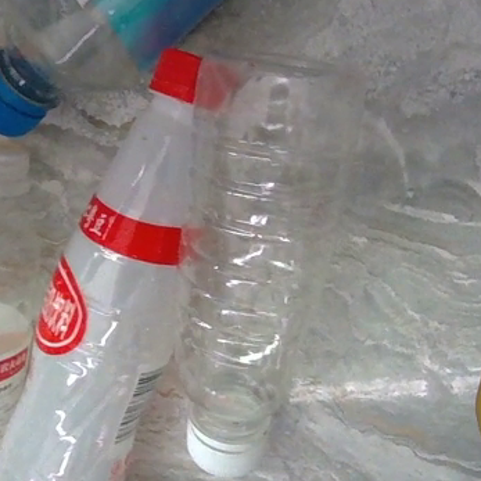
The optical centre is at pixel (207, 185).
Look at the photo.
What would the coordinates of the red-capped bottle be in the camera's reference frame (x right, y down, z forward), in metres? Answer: -0.036, 0.051, 0.200
